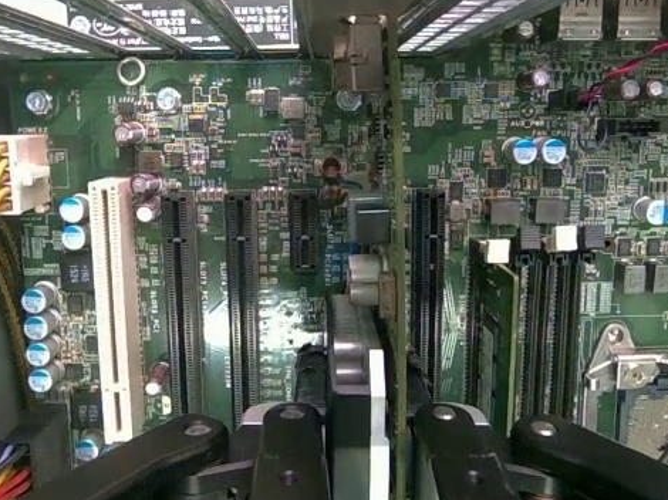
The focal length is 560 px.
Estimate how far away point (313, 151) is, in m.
0.184
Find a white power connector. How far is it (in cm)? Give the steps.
Position in the image: (27, 149)
Edge pixels: (9, 136), (15, 215)
Span in pixels = sqrt((15 - 9)^2 + (215 - 136)^2) = 79 px
True span: about 2.3 cm
Distance = focal length * true span / span in pixels = 560 * 2.3 / 79 = 16.3 cm
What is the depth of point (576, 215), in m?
0.189
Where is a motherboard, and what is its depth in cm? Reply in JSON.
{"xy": [591, 260], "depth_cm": 18.4}
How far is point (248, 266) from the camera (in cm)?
18.6
